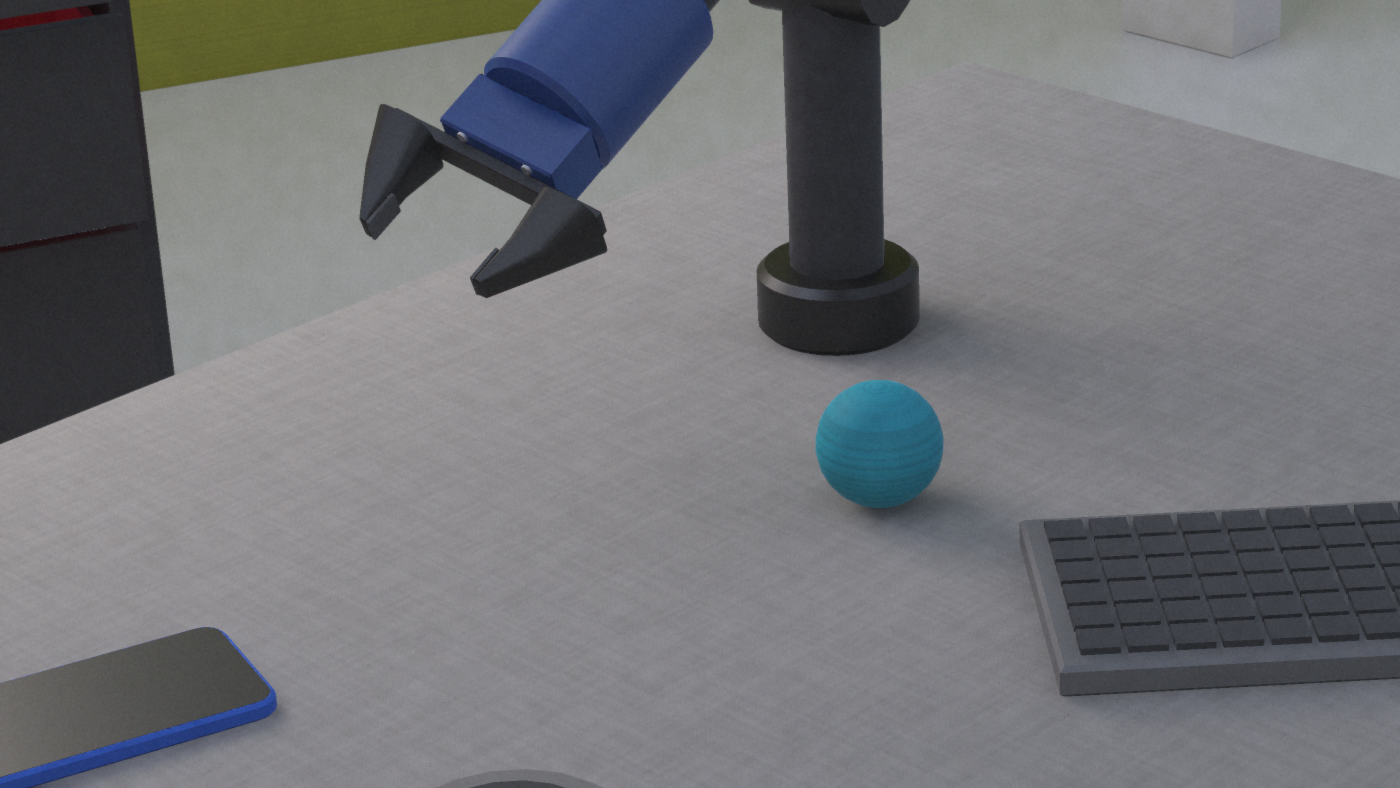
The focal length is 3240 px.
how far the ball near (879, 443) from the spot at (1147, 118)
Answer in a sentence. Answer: The straight-line distance between the ball near (879, 443) and the spot at (1147, 118) is 0.53 meters.
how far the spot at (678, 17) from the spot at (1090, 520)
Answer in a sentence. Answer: The straight-line distance between the spot at (678, 17) and the spot at (1090, 520) is 0.28 meters.
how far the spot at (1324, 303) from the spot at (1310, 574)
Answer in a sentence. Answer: The straight-line distance between the spot at (1324, 303) and the spot at (1310, 574) is 0.32 meters.
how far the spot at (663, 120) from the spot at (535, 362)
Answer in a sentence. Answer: The straight-line distance between the spot at (663, 120) and the spot at (535, 362) is 2.35 meters.
